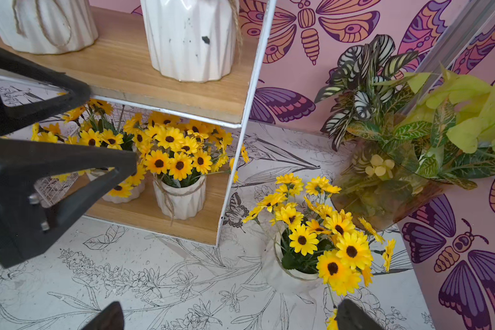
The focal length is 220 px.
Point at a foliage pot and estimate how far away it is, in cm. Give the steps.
Location: (181, 202)
Edges: (157, 200), (205, 196)
Size in the image = √((205 - 157)² + (200 - 196)²) = 48 px
Actual size ≈ 8.0 cm
Distance from the camera = focal length × actual size / size in the image = 220 × 8.0 / 48 = 36.7 cm
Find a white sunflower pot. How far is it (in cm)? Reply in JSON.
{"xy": [191, 31], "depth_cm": 18.4}
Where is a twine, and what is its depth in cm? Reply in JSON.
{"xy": [56, 45], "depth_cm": 21.4}
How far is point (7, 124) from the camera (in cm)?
17.4
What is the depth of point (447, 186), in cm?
32.9
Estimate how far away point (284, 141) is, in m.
0.591
